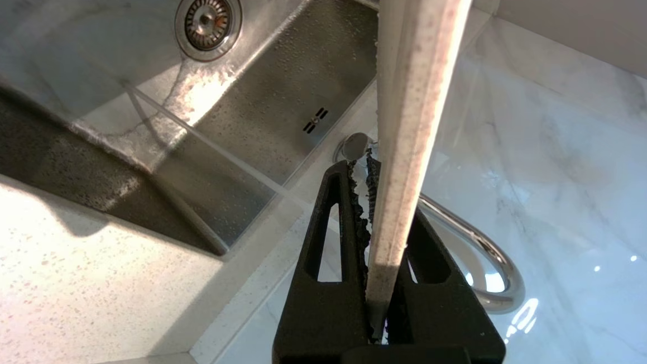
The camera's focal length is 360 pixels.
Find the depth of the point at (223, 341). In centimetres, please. 59.8
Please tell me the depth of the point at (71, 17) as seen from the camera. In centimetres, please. 38.1
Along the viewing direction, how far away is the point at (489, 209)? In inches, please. 25.1
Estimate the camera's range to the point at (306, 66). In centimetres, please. 62.0
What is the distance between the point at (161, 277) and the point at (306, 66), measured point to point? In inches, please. 15.8
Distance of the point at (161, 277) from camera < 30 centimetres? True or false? False.
